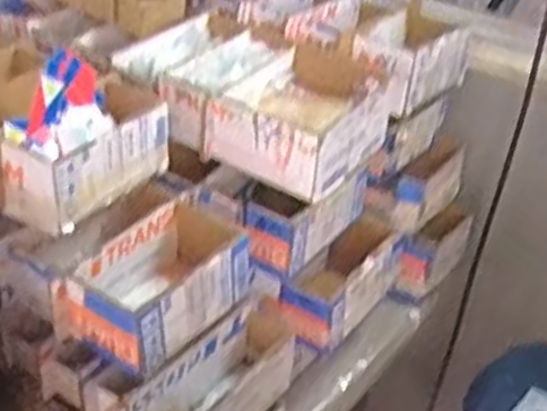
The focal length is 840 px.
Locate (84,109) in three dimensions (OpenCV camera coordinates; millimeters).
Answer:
(-187, -95, 828)

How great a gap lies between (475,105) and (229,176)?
0.356 meters

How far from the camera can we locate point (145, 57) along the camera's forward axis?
0.944 metres

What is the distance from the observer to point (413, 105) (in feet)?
3.162

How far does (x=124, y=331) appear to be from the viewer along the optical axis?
2.313ft

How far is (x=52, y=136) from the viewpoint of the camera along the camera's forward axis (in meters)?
0.790

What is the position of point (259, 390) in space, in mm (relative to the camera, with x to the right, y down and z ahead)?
(-13, 172, 773)

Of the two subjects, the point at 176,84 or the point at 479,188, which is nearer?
the point at 176,84

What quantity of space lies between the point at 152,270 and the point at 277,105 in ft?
0.825

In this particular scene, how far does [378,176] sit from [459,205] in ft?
0.708

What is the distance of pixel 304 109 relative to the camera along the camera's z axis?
0.961 m

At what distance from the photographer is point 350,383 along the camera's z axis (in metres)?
0.975

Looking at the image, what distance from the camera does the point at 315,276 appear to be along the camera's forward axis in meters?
0.978

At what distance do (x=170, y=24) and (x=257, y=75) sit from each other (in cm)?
13.9

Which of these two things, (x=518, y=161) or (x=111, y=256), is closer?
(x=111, y=256)

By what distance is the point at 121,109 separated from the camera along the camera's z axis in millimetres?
879

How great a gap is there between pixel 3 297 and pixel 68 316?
2.79 inches

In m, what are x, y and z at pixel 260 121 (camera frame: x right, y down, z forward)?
(-0.013, -0.082, 0.828)

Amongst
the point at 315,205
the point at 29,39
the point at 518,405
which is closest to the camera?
the point at 518,405

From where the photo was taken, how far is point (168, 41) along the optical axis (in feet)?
3.204

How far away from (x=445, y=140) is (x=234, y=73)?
34.0 cm

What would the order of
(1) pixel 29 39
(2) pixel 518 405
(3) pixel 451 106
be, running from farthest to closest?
(3) pixel 451 106, (1) pixel 29 39, (2) pixel 518 405

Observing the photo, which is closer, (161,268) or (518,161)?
(161,268)
